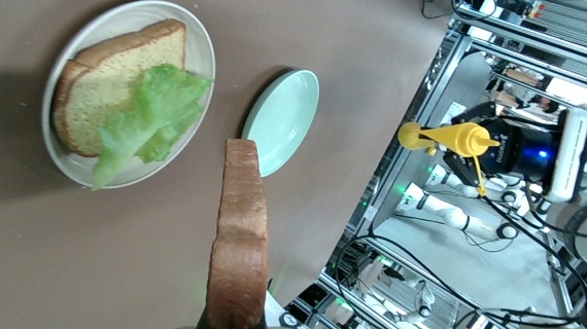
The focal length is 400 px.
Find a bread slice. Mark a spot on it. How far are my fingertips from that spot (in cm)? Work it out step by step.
Where the fingertips would meet: at (236, 310), depth: about 16.4 cm
Bread slice: at (96, 82), depth: about 33.6 cm
Ahead = object depth - fingertip depth = 33.6 - 16.4 = 17.2 cm
Right of the fingertips: about -12.9 cm
Down from the fingertips: about -12.8 cm
Straight-line distance = sqrt(ahead^2 + right^2 + down^2) = sqrt(17.2^2 + (-12.9)^2 + (-12.8)^2) = 25.0 cm
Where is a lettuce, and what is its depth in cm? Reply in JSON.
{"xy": [146, 130], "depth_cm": 37.4}
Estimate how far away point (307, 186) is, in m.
1.012
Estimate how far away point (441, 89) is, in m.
1.990
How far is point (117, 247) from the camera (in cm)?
51.4
